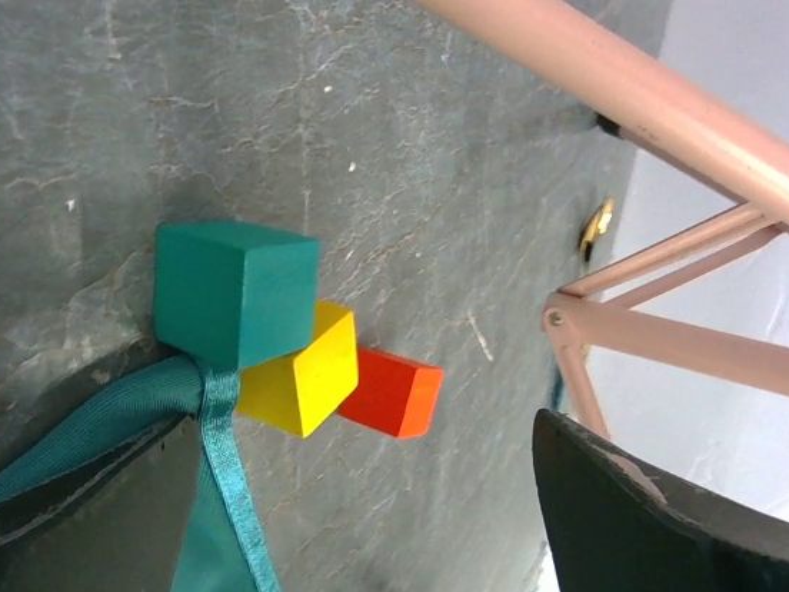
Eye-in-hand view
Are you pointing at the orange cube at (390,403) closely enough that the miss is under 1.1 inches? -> No.
